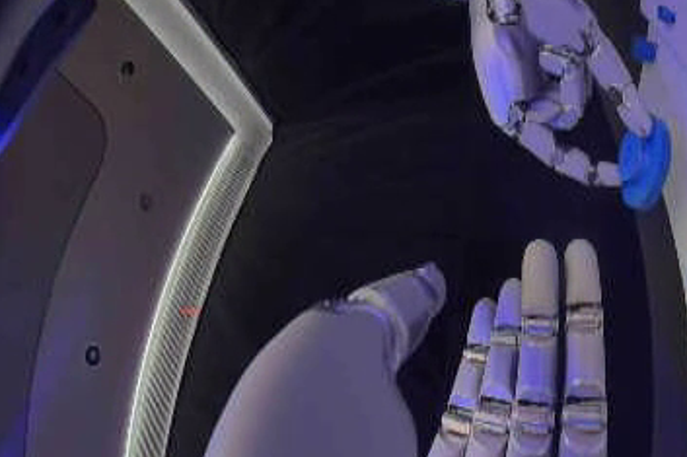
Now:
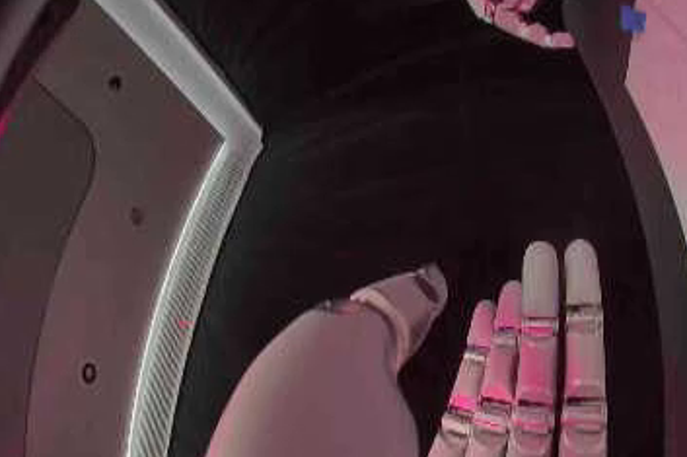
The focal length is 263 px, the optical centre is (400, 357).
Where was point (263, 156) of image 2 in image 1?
[273, 149]
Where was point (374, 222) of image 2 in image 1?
[382, 223]
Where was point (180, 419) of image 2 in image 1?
[181, 408]
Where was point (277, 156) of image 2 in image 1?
[286, 150]
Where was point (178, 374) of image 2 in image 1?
[180, 363]
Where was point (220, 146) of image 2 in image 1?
[231, 138]
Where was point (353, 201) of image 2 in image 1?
[362, 201]
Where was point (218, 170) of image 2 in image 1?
[228, 161]
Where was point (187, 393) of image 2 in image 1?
[189, 382]
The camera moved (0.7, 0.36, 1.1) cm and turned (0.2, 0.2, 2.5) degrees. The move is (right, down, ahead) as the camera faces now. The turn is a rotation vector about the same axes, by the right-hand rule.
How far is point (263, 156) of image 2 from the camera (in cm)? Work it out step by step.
Same point in image 1: (273, 149)
Lens distortion: too large to triangulate
Depth ≈ 117.6 cm
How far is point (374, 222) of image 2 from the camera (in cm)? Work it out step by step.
Same point in image 1: (382, 223)
Lens distortion: too large to triangulate
Depth ≈ 68.3 cm
